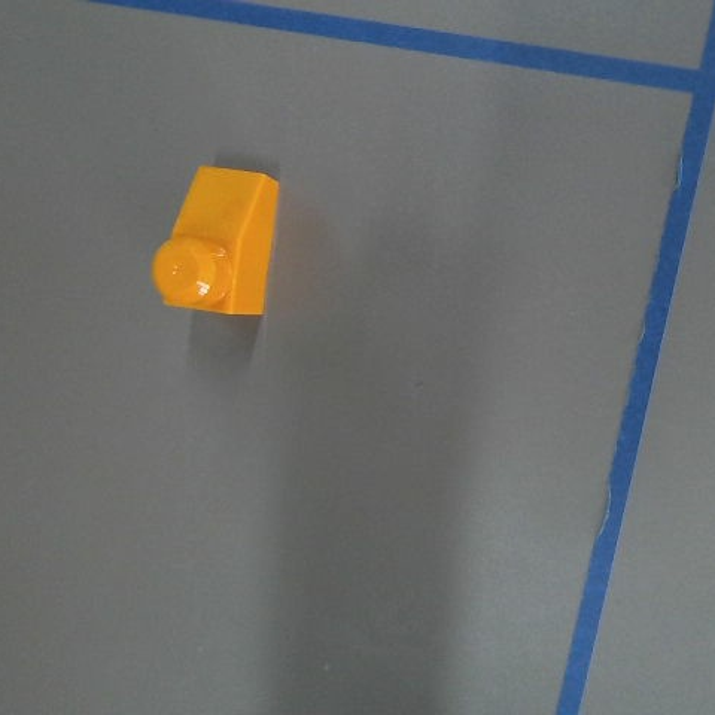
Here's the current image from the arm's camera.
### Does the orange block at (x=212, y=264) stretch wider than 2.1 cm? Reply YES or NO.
YES

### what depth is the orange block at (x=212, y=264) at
Approximately 27.8 cm.

